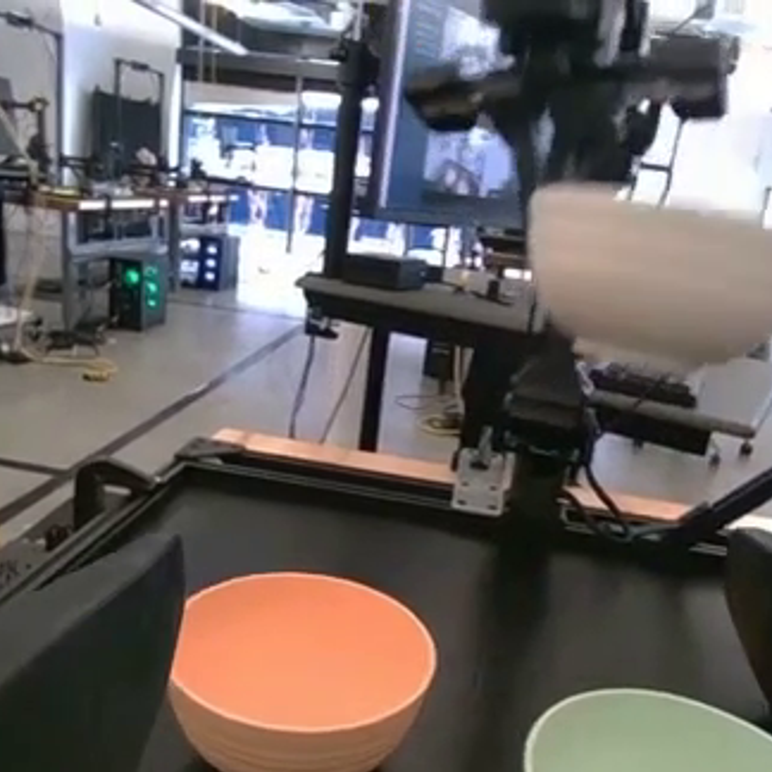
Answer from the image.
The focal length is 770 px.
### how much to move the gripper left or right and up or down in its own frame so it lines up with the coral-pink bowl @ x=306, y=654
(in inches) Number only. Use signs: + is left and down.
(2.5, 9.3)

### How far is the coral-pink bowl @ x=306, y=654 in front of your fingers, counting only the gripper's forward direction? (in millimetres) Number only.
308

